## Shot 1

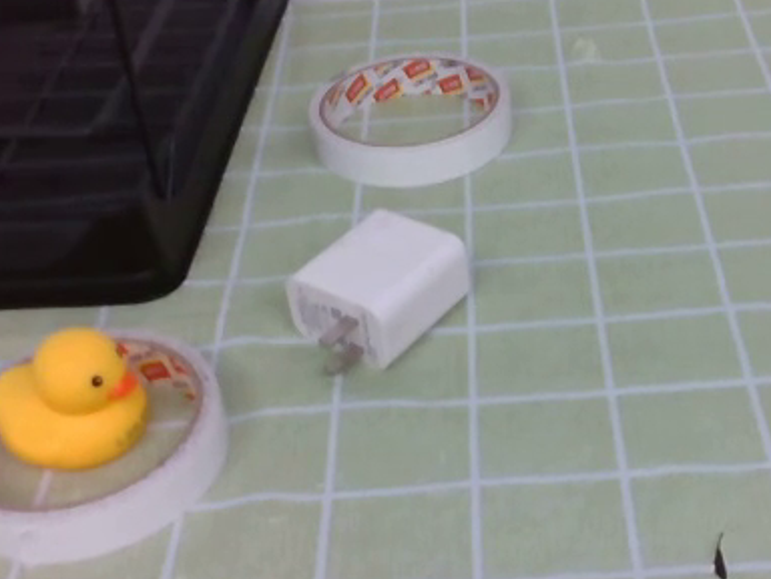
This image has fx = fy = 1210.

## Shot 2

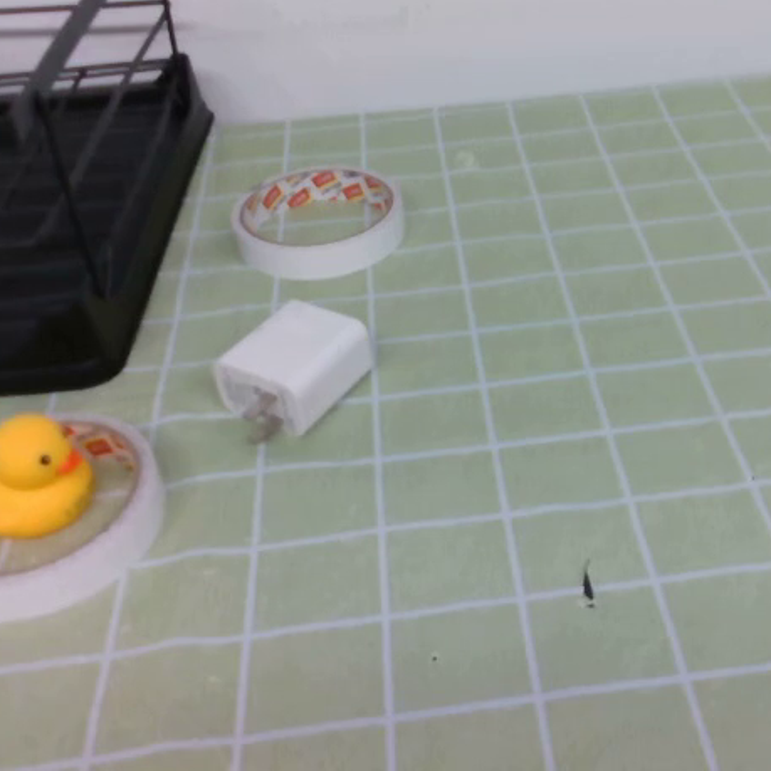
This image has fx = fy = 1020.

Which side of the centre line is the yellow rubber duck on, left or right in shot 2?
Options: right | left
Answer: left
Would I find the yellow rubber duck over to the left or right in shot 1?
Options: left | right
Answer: left
